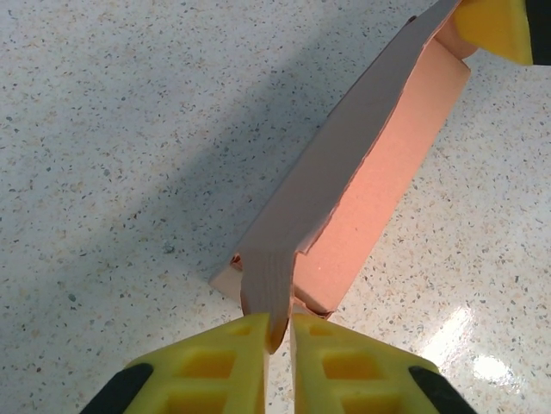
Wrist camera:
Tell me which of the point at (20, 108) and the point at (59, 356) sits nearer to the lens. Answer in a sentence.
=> Looking at the point at (20, 108) and the point at (59, 356), what sits nearer the lens is the point at (59, 356).
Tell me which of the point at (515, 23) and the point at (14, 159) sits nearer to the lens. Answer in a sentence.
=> Looking at the point at (515, 23) and the point at (14, 159), what sits nearer the lens is the point at (515, 23).
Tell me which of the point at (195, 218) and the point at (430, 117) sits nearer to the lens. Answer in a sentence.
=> Looking at the point at (195, 218) and the point at (430, 117), what sits nearer the lens is the point at (430, 117).
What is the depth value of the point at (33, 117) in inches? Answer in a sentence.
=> The point at (33, 117) is at a depth of 9.6 in.
